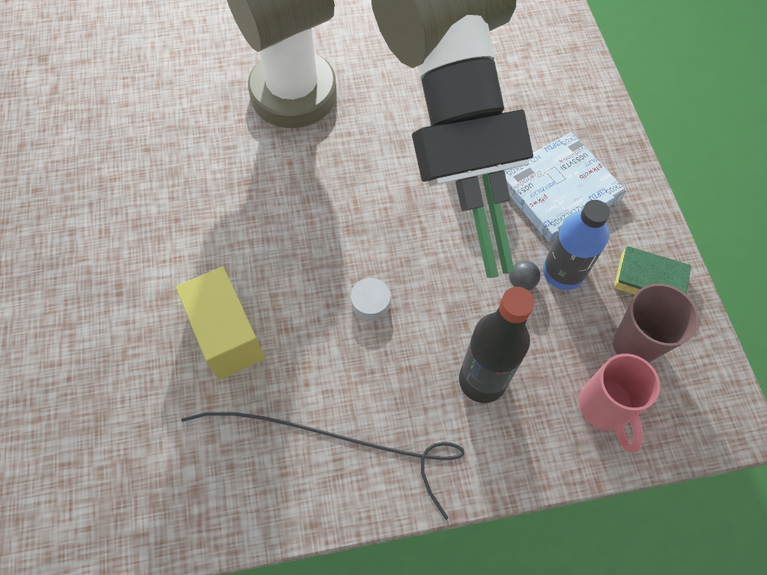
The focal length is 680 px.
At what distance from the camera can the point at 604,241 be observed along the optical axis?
80.3cm

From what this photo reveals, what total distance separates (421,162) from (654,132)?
144.7 centimetres

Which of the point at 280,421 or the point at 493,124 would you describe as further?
the point at 280,421

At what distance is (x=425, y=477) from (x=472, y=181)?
344mm

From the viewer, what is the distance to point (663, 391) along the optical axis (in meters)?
0.837

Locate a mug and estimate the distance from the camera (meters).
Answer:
[625, 388], 0.831 meters

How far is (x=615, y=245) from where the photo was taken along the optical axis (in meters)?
0.926

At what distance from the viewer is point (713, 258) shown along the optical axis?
5.628 feet

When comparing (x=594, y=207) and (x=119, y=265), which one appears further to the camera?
(x=119, y=265)

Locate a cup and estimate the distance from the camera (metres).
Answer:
(657, 321), 0.842 metres

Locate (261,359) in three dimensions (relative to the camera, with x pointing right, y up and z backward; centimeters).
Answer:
(-15.2, -8.9, -84.2)

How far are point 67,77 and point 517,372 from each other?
806 mm

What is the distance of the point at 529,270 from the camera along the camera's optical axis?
86.4 cm

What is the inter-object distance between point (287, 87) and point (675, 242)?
0.582 metres

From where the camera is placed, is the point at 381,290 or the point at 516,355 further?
the point at 381,290

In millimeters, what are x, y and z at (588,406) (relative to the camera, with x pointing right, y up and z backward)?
(241, -140, -799)

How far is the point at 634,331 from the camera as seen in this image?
0.777m

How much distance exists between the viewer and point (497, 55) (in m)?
1.076

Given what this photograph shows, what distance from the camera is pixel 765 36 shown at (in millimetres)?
2053
